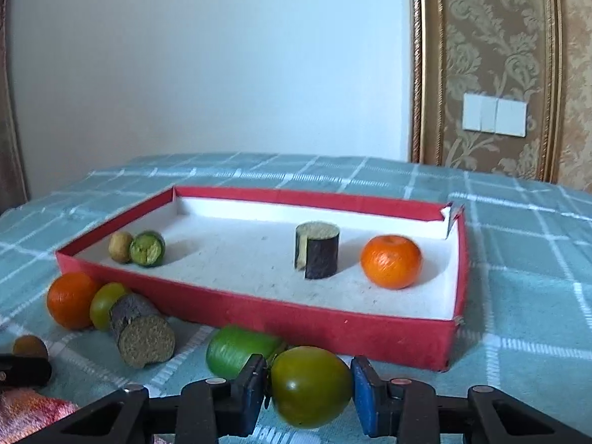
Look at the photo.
Which sits closer to the camera, the shallow red cardboard tray or the small orange at (390, 259), in this frame?
a. the small orange
b. the shallow red cardboard tray
b.
I'm wondering whether the small orange at (390, 259) is less wide than 0.03 m.
a. No
b. Yes
a.
Along the viewing direction, how far away is the cut green fruit at (148, 248)?
a. 0.30 m
b. 0.63 m
a.
